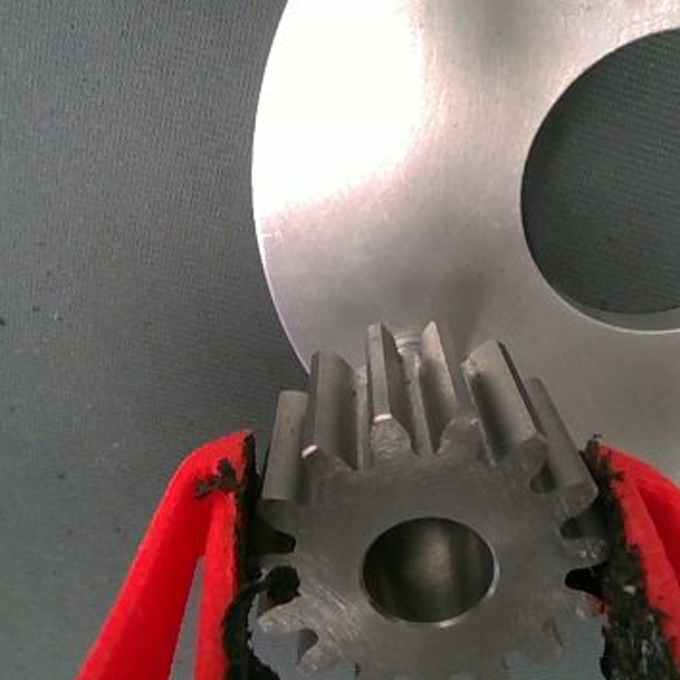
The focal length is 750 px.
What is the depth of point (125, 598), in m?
0.07
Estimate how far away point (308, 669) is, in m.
0.09
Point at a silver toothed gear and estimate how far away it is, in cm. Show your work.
Location: (427, 556)
Endpoints: (263, 513), (592, 518)
Size in pixels = √((592 − 263)² + (518 − 513)²) = 329 px
Physical size ≈ 3.7 cm
Distance = focal length × physical size / size in pixels = 750 × 3.7 / 329 = 8.4 cm
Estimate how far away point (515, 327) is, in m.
0.13
